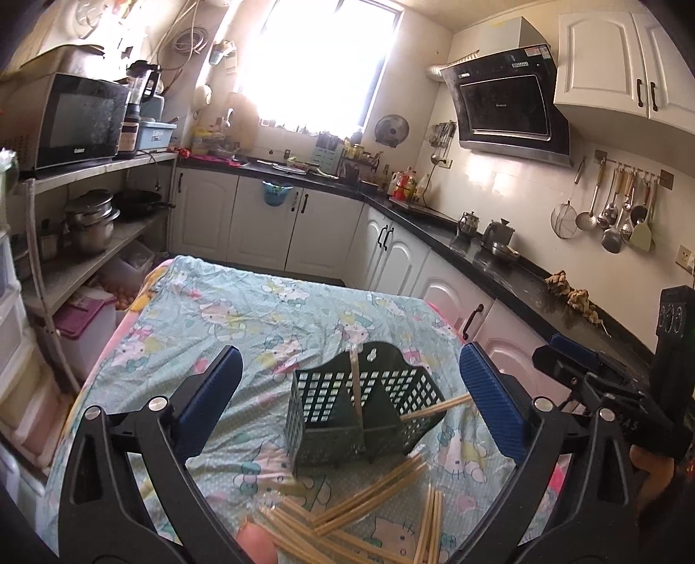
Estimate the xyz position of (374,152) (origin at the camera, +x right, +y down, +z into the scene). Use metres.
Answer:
(0.227, -1.034, 2.058)

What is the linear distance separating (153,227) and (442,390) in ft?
5.665

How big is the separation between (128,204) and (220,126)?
0.800 meters

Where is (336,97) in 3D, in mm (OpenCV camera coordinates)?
(-88, -1504, 1885)

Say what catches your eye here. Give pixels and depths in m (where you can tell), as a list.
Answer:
- wooden chopstick [435, 410]: 0.276 m
- dark green mesh utensil basket [365, 417]
- pale thin utensil [356, 391]: 0.240 m
- metal shelf rack [88, 264]

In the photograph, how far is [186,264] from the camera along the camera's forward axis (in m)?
0.579

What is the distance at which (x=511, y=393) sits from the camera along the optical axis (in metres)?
0.074

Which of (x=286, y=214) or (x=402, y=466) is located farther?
(x=286, y=214)

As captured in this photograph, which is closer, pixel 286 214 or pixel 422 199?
pixel 286 214

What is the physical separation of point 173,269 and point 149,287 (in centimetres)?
8.6

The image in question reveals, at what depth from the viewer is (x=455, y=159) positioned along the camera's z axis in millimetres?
1697

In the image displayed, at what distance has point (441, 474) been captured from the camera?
0.290 m

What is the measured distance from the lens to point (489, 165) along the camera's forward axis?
1.388 m

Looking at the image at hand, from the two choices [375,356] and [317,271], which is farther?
[317,271]

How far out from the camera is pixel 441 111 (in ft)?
6.193

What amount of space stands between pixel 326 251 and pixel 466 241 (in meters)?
0.952

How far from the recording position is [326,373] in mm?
287

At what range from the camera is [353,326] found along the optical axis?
0.583 m
